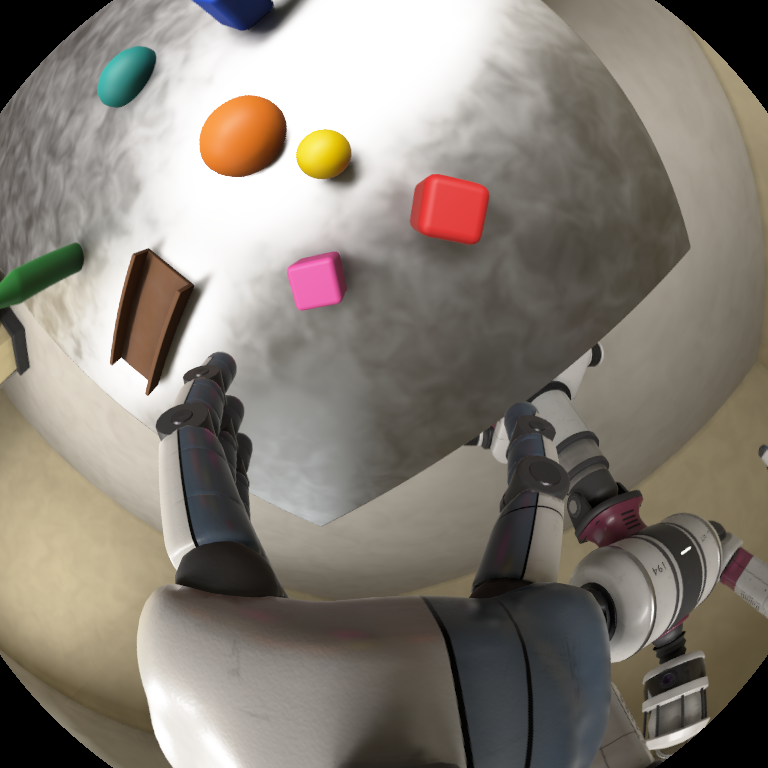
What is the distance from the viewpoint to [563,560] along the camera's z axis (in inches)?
98.47

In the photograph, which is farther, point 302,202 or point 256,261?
point 256,261

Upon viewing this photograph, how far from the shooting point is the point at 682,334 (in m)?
1.189

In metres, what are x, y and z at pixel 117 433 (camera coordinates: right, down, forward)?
(-2.413, 0.448, 1.731)

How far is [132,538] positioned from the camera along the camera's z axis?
2588 millimetres

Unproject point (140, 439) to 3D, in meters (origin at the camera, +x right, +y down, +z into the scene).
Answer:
(-2.068, 0.471, 1.748)

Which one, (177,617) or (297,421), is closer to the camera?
(177,617)

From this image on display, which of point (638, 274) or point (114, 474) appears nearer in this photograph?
point (638, 274)

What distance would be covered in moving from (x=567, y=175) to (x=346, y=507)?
69.8cm

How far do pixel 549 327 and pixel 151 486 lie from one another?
350.9cm

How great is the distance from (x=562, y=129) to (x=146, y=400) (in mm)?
774

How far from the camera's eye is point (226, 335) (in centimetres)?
34.3

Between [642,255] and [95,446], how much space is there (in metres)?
3.999

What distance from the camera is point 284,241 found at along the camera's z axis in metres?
0.278

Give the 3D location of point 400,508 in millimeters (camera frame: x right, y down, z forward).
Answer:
(133, 1002, 2129)

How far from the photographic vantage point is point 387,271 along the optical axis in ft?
0.990

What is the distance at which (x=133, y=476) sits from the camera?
2.124m

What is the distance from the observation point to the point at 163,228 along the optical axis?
0.815 ft

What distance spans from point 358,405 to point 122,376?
466 millimetres

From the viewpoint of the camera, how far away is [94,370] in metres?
0.368

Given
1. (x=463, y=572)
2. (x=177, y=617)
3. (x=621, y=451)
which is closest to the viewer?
(x=177, y=617)

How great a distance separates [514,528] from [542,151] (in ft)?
1.192

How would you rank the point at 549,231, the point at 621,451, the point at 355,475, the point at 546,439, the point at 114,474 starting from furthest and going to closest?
the point at 114,474 → the point at 621,451 → the point at 355,475 → the point at 549,231 → the point at 546,439
